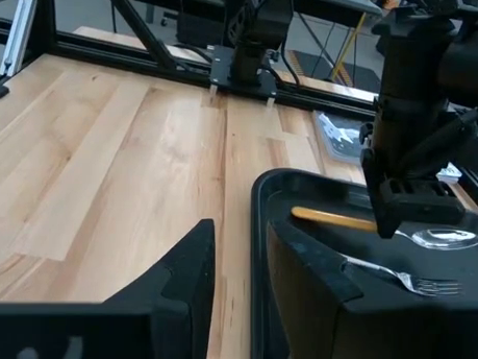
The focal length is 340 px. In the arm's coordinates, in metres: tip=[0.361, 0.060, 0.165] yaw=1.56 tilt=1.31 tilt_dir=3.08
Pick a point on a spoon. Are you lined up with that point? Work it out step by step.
Spoon: pixel (443, 239)
Going straight down, the gripper lands: below the image
Error right in the image ≈ 0.317 m
Error up in the image ≈ 0.213 m
Image right, in the arm's axes = (cos(yaw), sin(yaw)) = (cos(1.56), sin(1.56)) = (0.011, 1.000)
Image up, in the arm's axes = (-sin(yaw), cos(yaw)) = (-1.000, 0.011)
Move = error right × image right + error up × image up = 0.317 × (0.011, 1.000) + 0.213 × (-1.000, 0.011) = (-0.210, 0.319) m
Goal = tip + move = (0.361, 0.060) + (-0.210, 0.319) = (0.151, 0.379) m
Length of the move = √((-0.210)² + 0.319²) = 0.382 m
Lined up (within 0.02 m)? 0.382 ≥ 0.02, so no
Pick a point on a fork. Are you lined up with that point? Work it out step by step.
Fork: pixel (429, 287)
Going straight down, the gripper lands: below the image
Error right in the image ≈ 0.260 m
Error up in the image ≈ 0.139 m
Image right, in the arm's axes = (cos(yaw), sin(yaw)) = (cos(1.56), sin(1.56)) = (0.011, 1.000)
Image up, in the arm's axes = (-sin(yaw), cos(yaw)) = (-1.000, 0.011)
Move = error right × image right + error up × image up = 0.260 × (0.011, 1.000) + 0.139 × (-1.000, 0.011) = (-0.136, 0.262) m
Goal = tip + move = (0.361, 0.060) + (-0.136, 0.262) = (0.225, 0.322) m
Length of the move = √((-0.136)² + 0.262²) = 0.295 m
Lined up (within 0.02 m)? 0.295 ≥ 0.02, so no
